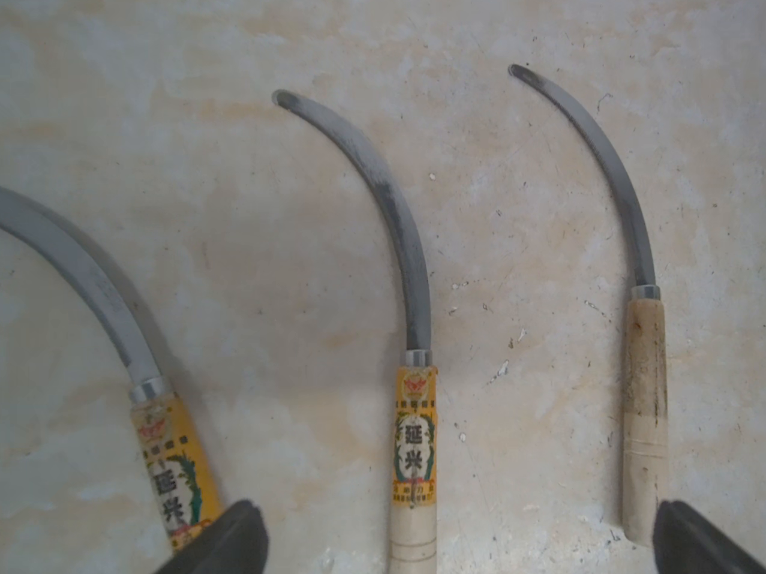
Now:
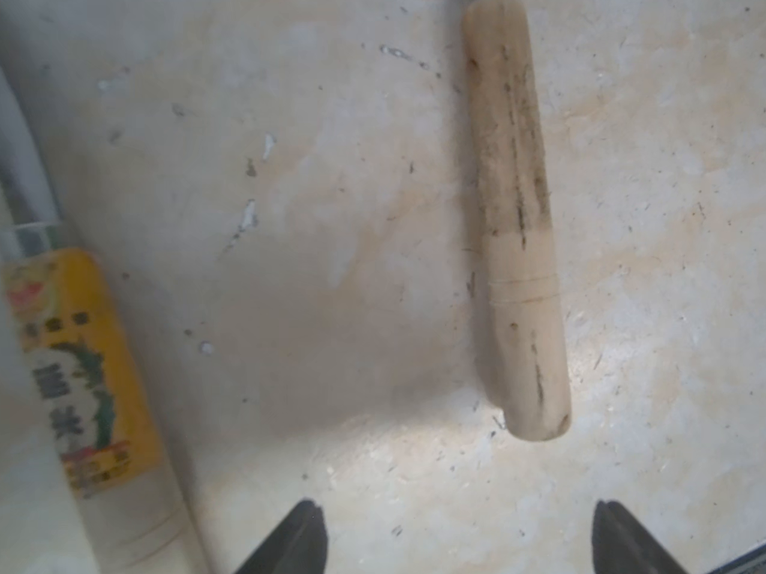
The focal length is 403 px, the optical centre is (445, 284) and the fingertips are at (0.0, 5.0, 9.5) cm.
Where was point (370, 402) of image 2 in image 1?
[541, 498]
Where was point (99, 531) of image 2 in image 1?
[412, 531]
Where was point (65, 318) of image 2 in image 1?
[427, 402]
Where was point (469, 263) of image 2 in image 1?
[611, 425]
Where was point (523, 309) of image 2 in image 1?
[651, 461]
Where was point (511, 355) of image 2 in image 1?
[641, 487]
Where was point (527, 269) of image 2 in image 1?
[656, 438]
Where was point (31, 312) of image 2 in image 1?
[417, 395]
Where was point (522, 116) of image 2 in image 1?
[661, 358]
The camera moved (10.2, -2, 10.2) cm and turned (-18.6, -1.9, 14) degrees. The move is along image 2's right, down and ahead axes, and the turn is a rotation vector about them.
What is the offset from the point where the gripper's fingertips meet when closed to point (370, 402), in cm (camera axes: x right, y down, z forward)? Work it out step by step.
Same point in image 1: (541, 498)
Lens distortion: small
Without the rotation = (541, 498) rotated by (18.6, 1.9, -14) degrees = (575, 325)
Parallax in x = 575 - 370 = 205 px
Pixels from centre = 575 - 445 = 130 px
Depth = (focal length * move right - pixels from centre * move ahead) / parallax = (403 * 10.2 - 130 * 10.2) / 205 = (4110.6 - 1326) / 205 = 2784.6 / 205 = 13.6 cm
Right of the camera ~ -2.5 cm
Down from the camera ~ 3.7 cm
From the fingertips = (right, down, depth) - fingertips = (-2.5, 3.7, 13.6) - (0.0, 5.0, 9.5) = (-2.5, -1.3, 4.1) cm
Is that point where the fingertips would close? no
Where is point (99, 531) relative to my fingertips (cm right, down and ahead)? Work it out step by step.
Same point in image 1: (412, 531)
Lens distortion: small
Without the rotation = (412, 531) rotated by (18.6, 1.9, -14) degrees = (467, 376)
Parallax in x = 467 - 99 = 368 px
Pixels from centre = 467 - 445 = 22 px
Depth = (focal length * move right - pixels from centre * move ahead) / parallax = (403 * 10.2 - 22 * 10.2) / 368 = (4110.6 - 224.4) / 368 = 3886.2 / 368 = 10.6 cm
Right of the camera ~ -9.2 cm
Down from the camera ~ 6.1 cm
From the fingertips = (right, down, depth) - fingertips = (-9.2, 6.1, 10.6) - (0.0, 5.0, 9.5) = (-9.2, 1.1, 1.1) cm
Is that point where the fingertips would close? no
